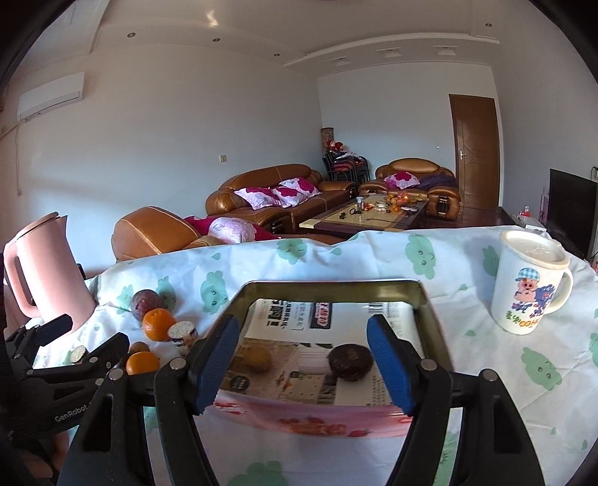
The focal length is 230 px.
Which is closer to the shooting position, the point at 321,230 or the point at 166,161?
the point at 321,230

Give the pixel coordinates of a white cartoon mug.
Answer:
(529, 284)

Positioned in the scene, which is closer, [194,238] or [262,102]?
[194,238]

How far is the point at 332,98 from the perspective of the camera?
3.81m

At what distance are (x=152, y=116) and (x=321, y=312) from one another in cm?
271.9

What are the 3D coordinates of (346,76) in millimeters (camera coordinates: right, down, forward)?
(894, -3577, 3441)

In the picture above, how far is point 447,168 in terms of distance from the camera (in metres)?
3.27

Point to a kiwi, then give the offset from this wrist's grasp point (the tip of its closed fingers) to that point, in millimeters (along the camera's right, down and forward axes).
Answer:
[255, 358], offset (-45, 60, 73)

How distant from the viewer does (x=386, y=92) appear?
127.45 inches

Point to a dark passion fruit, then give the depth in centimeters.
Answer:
[350, 362], 16.7 centimeters

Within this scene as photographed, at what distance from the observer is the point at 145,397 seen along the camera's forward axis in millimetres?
58

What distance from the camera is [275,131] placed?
3.26 metres

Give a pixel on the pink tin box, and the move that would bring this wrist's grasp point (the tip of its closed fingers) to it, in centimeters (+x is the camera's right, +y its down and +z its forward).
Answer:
[310,419], offset (0.5, 6.6, -0.9)

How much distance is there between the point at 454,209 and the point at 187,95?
377.2cm

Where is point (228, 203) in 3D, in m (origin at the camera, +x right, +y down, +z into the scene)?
(-0.805, -0.593, 2.403)

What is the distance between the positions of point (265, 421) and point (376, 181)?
146.39 inches

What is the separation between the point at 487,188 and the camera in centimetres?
298.8

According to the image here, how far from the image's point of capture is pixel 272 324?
0.26 metres

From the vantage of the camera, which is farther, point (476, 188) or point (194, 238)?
point (476, 188)

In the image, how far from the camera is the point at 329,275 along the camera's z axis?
27.5cm

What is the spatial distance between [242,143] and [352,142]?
2.28m
